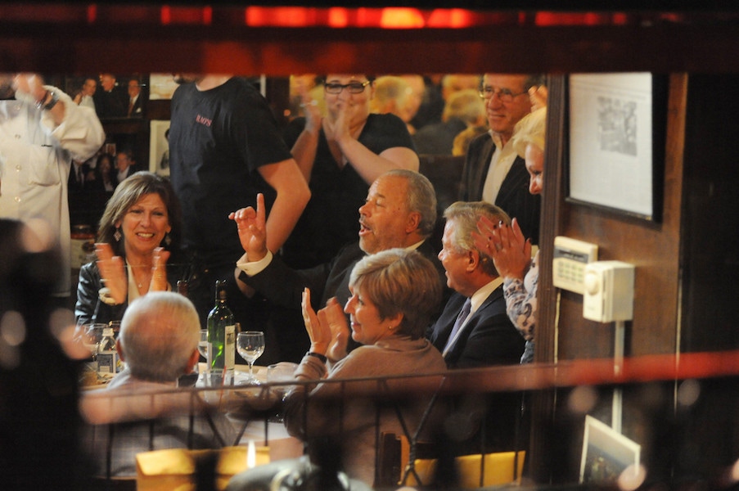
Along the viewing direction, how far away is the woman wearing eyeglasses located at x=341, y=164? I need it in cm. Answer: 420.7
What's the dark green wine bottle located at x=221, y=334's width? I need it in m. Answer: 0.085
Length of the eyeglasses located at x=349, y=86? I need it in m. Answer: 0.144
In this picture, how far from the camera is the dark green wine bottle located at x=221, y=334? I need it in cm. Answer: 427.6
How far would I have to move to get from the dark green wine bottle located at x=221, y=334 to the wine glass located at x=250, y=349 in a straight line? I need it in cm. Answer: 11.1
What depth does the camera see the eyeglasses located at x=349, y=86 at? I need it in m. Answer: 4.069
